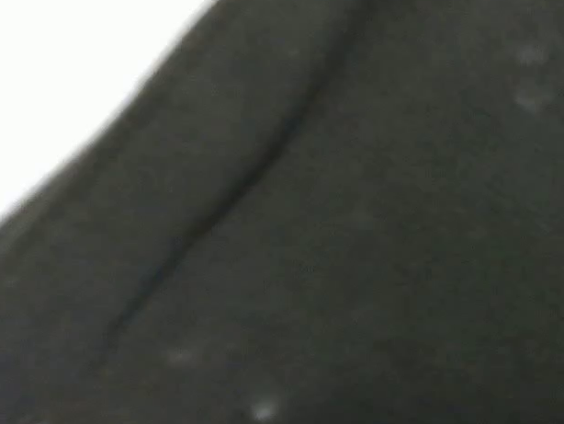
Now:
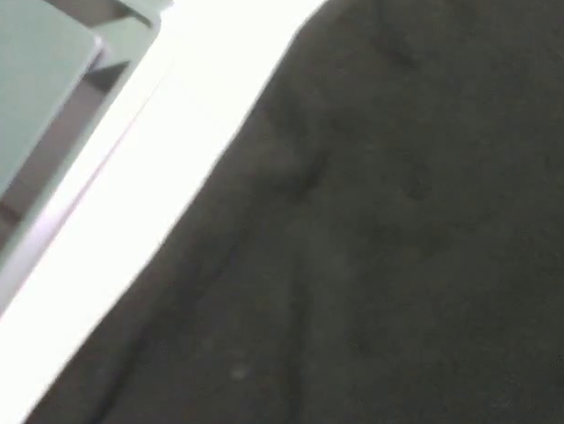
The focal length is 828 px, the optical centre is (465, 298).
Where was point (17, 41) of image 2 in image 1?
out of view
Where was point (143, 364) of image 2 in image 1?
out of view
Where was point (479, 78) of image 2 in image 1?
out of view
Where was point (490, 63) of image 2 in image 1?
out of view
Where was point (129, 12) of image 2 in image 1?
out of view
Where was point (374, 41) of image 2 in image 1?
out of view
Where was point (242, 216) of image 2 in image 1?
out of view
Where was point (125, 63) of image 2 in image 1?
out of view
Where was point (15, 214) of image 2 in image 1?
out of view
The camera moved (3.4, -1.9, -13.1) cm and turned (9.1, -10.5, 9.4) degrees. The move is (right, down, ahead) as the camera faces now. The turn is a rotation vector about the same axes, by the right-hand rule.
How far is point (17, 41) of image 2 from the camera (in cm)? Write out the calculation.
In image 1: out of view, so can't triangulate
Depth by eye ≈ 26.6 cm
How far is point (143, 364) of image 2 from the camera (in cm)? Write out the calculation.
In image 1: out of view, so can't triangulate
Depth by eye ≈ 24.9 cm
